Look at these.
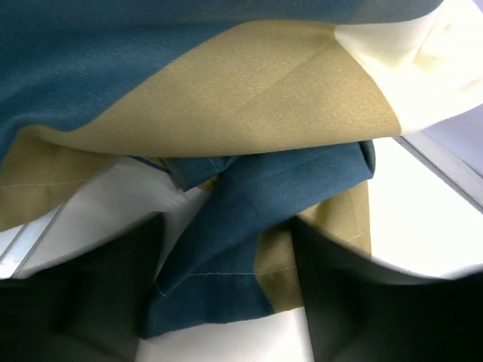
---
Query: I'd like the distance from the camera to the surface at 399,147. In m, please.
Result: 0.207 m.
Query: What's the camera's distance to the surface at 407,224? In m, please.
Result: 0.206 m.
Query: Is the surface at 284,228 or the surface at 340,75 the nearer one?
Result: The surface at 340,75.
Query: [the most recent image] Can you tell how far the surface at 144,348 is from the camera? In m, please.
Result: 0.147 m.
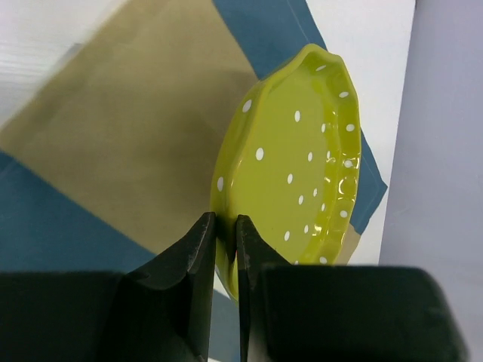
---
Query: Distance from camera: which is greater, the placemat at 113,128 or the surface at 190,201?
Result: The surface at 190,201.
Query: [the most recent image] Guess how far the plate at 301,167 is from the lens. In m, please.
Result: 0.223 m.
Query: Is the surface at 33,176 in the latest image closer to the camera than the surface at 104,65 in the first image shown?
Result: Nope.
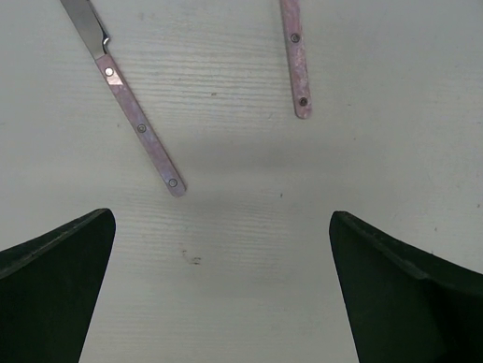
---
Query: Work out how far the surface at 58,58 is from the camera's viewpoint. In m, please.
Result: 0.258 m.
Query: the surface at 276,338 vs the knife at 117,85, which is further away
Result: The surface at 276,338.
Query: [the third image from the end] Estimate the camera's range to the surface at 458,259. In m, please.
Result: 0.220 m.
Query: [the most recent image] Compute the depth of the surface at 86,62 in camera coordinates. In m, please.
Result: 0.260 m.
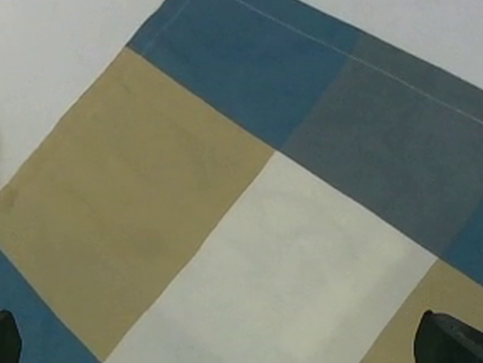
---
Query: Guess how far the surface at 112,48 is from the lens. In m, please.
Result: 0.576 m.
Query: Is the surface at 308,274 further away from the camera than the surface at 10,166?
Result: Nope.
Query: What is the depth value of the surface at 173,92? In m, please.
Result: 0.534 m.
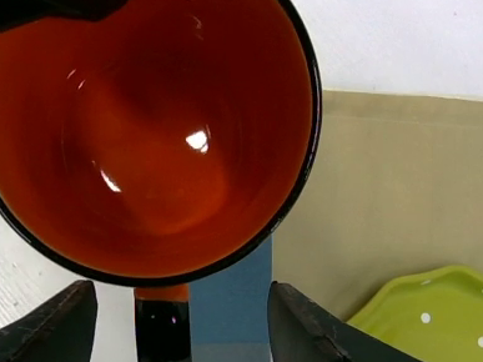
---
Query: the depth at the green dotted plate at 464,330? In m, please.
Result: 0.369 m.
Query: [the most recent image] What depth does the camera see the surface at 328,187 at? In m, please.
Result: 0.361 m.
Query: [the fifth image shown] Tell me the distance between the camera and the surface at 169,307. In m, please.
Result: 0.128 m.
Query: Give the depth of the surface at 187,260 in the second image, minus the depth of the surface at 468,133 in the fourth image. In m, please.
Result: -0.356 m.
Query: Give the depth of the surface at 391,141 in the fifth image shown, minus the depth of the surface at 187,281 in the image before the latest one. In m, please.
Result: -0.082 m.
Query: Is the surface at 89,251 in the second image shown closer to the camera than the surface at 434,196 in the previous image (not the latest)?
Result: Yep.
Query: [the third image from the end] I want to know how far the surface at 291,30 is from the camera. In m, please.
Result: 0.261 m.
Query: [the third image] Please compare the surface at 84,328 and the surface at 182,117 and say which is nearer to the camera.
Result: The surface at 84,328.
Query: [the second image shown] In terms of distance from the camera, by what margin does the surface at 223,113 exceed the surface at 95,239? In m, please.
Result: 0.056 m.
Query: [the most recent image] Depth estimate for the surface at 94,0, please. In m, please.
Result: 0.106 m.
